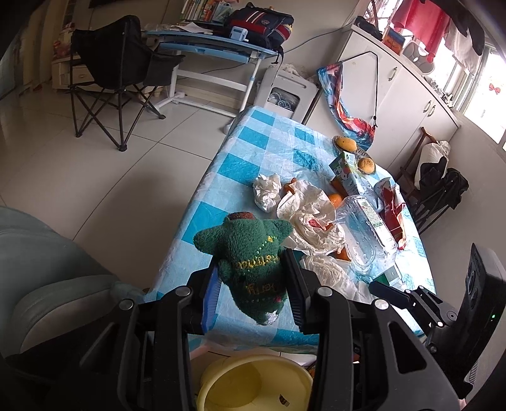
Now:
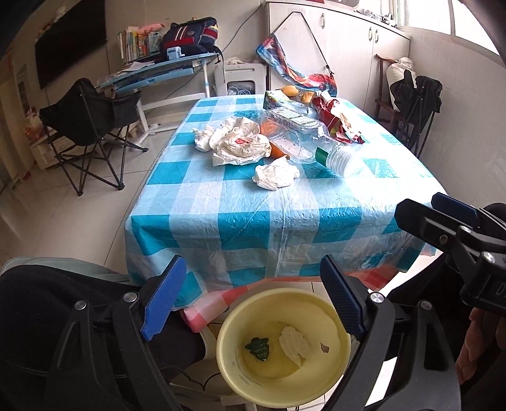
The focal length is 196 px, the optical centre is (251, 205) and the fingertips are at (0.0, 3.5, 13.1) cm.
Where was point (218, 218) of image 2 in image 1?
[276, 334]
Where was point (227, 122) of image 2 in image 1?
[300, 187]
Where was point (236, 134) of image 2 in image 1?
[312, 212]
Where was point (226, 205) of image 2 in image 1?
[287, 318]
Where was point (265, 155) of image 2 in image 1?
[337, 251]
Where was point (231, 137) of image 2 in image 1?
[306, 214]
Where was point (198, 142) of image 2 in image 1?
[262, 198]
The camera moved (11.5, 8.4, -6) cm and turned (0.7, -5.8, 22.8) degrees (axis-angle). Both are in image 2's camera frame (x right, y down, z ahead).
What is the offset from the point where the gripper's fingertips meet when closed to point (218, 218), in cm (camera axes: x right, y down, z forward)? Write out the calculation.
Same point in image 1: (276, 334)
Lens distortion: too large to triangulate
Depth: about 20.1 cm
Right of the camera = (x - centre x) * depth / focal length = (218 - 251) * 20.1 / 196 = -3.4 cm
Down from the camera = (y - centre y) * depth / focal length = (218 - 205) * 20.1 / 196 = 1.3 cm
From the fingertips = (right, down, depth) - fingertips = (-3.4, 1.3, 20.1) - (0.0, 3.5, 13.1) = (-3.4, -2.2, 7.0) cm
Between the fingers? no
